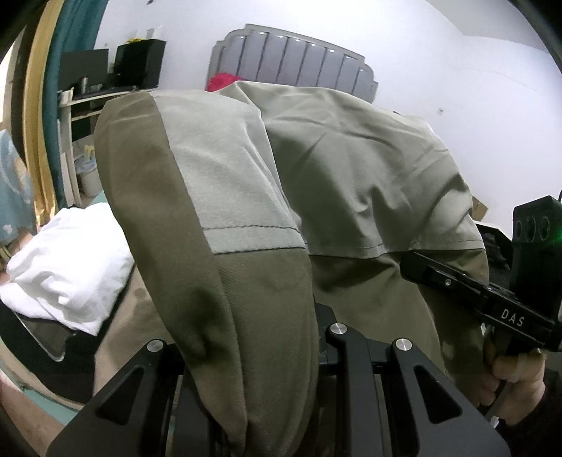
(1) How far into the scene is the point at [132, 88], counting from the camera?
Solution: 1015 mm
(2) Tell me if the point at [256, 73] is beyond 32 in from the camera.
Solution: Yes
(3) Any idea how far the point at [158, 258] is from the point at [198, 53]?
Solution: 1949 mm
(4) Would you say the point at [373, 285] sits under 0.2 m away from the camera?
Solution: Yes
